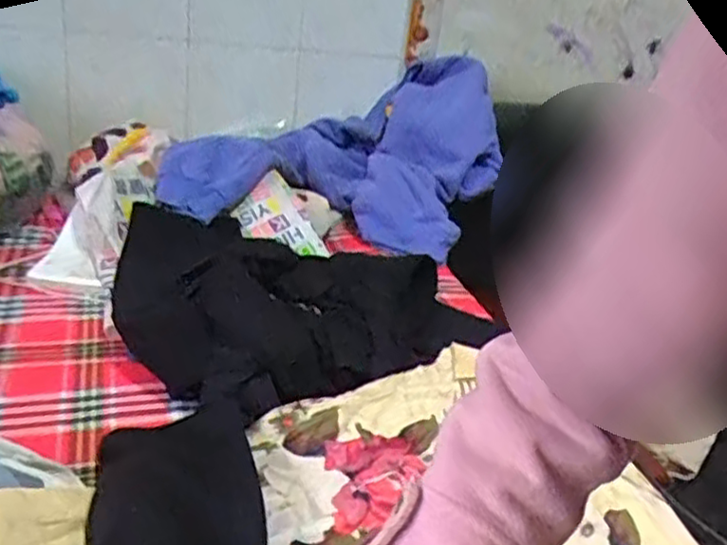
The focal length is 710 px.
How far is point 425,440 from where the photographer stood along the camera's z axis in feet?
2.32

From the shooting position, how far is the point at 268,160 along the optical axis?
120.2 cm

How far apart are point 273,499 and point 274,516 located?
0.02 meters

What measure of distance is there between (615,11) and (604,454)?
1447 millimetres

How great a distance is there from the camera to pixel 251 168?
1153 millimetres

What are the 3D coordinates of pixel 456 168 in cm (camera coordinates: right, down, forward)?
(17.1, -19.0, 128.9)

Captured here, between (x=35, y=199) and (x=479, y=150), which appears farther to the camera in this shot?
(x=479, y=150)

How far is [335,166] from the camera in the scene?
51.90 inches

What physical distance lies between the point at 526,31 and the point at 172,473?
1344mm

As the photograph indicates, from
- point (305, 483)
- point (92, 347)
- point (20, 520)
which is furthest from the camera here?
point (92, 347)

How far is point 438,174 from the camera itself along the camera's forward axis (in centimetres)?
130.6

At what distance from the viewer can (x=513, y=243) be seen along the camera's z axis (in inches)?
68.51

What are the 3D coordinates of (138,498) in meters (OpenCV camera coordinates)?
(-0.162, 0.163, 0.509)

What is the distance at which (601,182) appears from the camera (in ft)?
5.87

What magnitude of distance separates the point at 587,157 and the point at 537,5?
40.1 cm

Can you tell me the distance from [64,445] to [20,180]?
20.12 inches

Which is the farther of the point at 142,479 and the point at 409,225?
the point at 409,225

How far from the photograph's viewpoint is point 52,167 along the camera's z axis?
1.13 meters

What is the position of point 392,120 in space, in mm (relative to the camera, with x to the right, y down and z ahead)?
(58, -306, 1419)

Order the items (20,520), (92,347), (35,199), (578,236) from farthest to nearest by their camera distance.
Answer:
1. (578,236)
2. (35,199)
3. (92,347)
4. (20,520)

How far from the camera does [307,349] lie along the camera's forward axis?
78.4cm

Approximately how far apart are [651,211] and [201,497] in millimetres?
1609

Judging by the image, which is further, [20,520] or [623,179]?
[623,179]
